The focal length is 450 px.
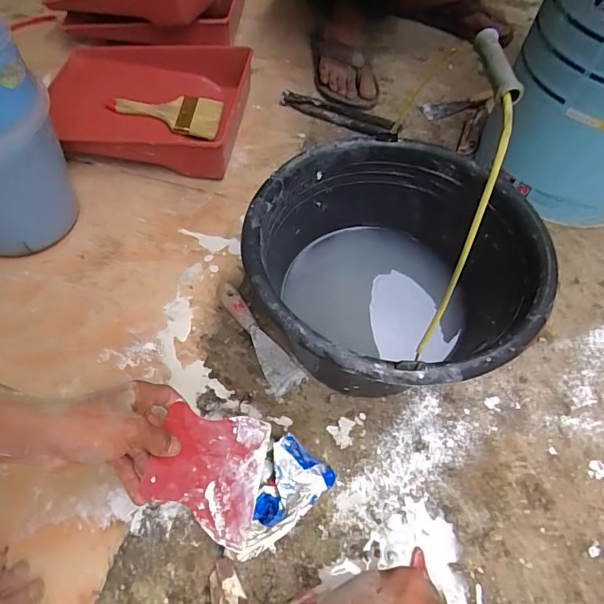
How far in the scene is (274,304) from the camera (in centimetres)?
40.6

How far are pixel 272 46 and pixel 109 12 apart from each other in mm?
338

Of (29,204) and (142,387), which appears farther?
(29,204)

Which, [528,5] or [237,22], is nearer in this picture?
[237,22]

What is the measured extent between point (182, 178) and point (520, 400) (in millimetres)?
593

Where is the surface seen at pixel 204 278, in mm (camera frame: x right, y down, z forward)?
(-145, -33, 637)

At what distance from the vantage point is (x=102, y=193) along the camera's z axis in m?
0.73

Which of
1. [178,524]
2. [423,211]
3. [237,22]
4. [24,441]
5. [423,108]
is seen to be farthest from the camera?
[237,22]

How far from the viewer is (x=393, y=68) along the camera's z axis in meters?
0.92

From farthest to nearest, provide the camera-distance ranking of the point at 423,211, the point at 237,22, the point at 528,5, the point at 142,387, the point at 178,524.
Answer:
the point at 528,5 > the point at 237,22 > the point at 423,211 > the point at 178,524 > the point at 142,387

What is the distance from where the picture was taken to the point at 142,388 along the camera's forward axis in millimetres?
391

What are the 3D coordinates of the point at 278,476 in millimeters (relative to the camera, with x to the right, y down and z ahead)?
(-28, 189, 475)

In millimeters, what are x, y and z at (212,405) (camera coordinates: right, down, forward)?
(-112, 127, 531)

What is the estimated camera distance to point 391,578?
1.067ft

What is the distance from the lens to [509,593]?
18.19 inches

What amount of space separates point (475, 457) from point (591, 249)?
0.38m

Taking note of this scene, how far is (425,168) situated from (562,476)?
1.252ft

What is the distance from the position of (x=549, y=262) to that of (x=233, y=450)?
35.0 centimetres

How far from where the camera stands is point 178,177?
2.422ft

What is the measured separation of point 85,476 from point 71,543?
6.7 cm

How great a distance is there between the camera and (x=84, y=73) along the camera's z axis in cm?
88.7

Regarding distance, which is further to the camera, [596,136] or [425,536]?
[596,136]

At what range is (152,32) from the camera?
86.9cm
